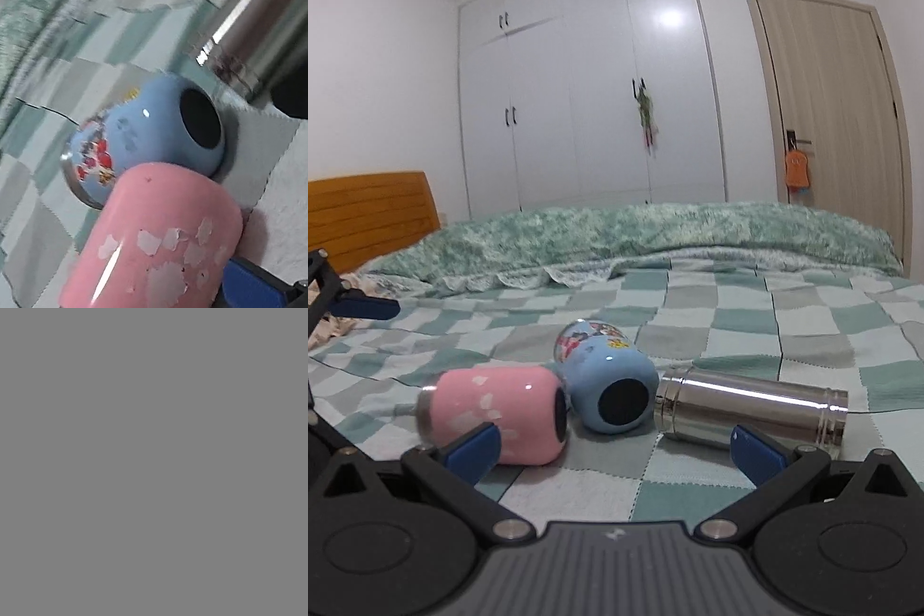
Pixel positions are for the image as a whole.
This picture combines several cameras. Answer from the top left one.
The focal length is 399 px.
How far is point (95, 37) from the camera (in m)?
0.68
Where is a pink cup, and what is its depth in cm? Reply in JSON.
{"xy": [153, 264], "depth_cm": 19.2}
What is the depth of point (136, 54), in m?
0.51
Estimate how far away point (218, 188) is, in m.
0.22
